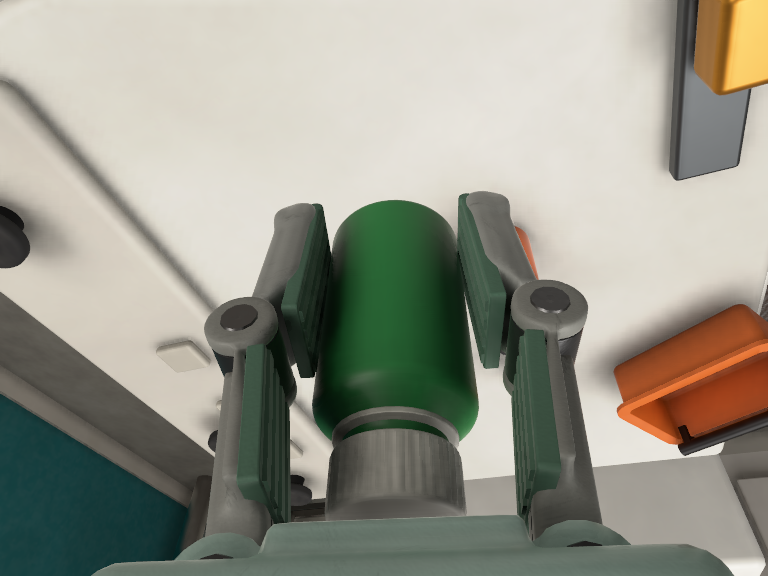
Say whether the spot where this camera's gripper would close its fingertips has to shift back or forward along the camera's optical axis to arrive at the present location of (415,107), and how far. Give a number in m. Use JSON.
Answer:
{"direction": "forward", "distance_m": 0.176}

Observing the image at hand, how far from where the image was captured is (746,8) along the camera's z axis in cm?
22.2

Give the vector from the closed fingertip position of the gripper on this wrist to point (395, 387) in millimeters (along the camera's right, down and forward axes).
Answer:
(0, 28, -31)

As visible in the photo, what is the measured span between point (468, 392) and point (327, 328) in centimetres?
3.8

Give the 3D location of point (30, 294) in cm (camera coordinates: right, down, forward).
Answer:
(-30.4, 0.6, 43.0)

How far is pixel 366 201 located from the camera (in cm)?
36.6

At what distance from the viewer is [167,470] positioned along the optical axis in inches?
112.18

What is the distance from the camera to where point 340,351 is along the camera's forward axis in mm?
114

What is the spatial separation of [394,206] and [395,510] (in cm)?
8.2

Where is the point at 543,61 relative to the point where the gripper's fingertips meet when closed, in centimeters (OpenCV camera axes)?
(9.0, -12.4, 15.2)

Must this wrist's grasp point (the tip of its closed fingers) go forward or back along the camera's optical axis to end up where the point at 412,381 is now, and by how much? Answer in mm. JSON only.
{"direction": "back", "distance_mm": 31}

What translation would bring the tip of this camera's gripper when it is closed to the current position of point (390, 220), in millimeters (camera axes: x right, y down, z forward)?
(-1, -12, 3)

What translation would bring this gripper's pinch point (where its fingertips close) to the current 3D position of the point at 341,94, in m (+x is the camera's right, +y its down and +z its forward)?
(-0.029, -0.113, 0.172)

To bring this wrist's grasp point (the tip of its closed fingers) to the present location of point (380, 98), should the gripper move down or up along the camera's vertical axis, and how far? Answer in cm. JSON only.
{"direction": "up", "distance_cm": 11.0}

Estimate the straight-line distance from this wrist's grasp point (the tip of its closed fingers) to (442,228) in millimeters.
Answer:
20

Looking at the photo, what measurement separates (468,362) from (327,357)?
33 millimetres

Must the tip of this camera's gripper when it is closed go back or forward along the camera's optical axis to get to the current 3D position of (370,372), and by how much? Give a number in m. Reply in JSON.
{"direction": "back", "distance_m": 0.030}

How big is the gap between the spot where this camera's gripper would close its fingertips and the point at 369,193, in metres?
0.23

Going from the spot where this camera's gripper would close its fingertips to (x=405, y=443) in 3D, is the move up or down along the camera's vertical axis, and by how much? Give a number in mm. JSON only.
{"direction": "down", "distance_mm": 38}

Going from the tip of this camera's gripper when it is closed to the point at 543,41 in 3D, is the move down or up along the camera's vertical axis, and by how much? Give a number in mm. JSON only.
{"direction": "up", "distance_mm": 132}
